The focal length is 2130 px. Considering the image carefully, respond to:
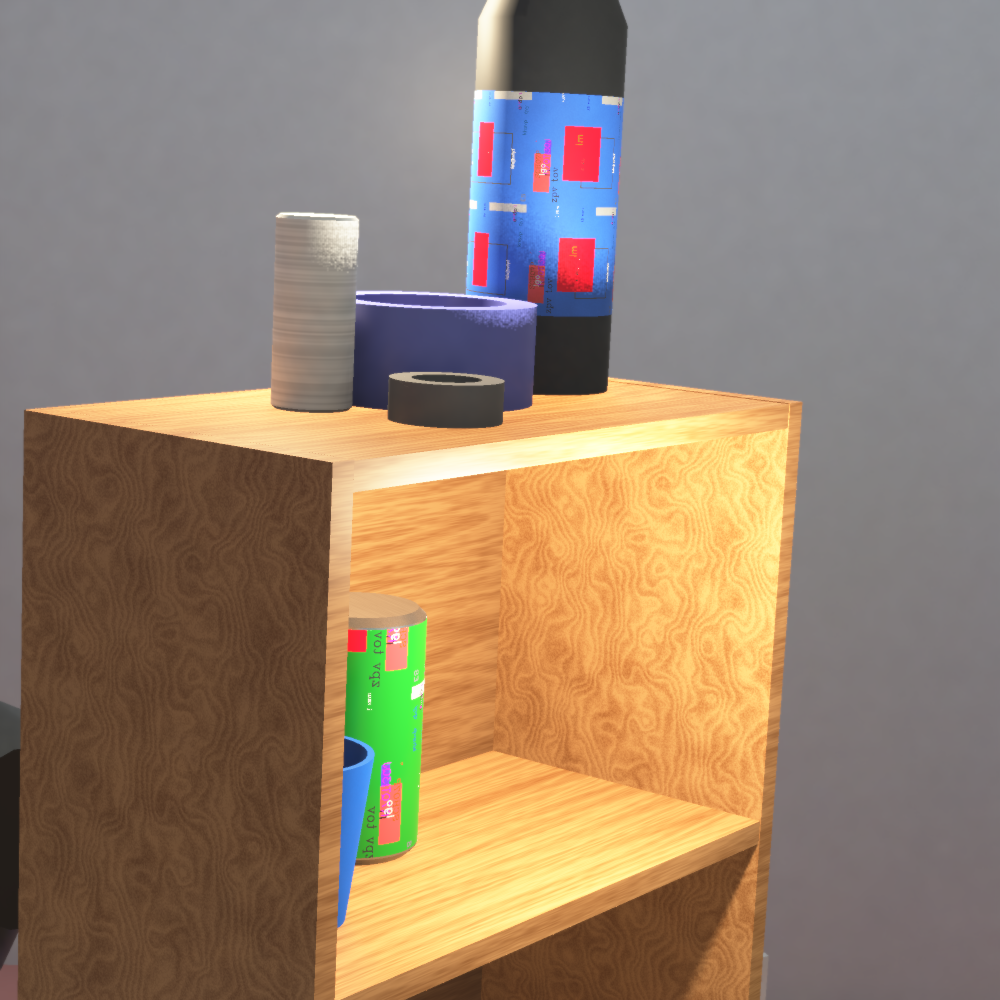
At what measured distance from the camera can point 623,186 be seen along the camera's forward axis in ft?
13.042

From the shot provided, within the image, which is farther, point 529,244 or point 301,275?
point 529,244

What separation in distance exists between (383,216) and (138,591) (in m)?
3.150

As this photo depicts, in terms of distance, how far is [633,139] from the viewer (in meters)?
3.961

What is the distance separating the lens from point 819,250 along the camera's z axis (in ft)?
13.102

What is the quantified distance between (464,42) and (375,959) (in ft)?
10.498

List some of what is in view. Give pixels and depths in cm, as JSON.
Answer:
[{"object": "cylinder", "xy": [314, 312], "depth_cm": 95.3}]

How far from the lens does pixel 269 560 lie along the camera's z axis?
2.755ft

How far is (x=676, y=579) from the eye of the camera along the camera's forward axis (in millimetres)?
1140

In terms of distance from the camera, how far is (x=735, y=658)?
1.122 m

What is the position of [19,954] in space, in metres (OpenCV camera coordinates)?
(-0.217, 0.205, 0.961)

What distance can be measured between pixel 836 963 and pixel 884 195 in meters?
1.511

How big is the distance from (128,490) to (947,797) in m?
3.489

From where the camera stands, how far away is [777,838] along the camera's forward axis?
4.182 metres

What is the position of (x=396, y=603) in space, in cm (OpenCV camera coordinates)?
(-5.1, 5.1, 103.9)

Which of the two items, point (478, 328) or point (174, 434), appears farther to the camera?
point (478, 328)

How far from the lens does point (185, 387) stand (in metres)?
4.039

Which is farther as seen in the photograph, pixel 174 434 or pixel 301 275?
pixel 301 275
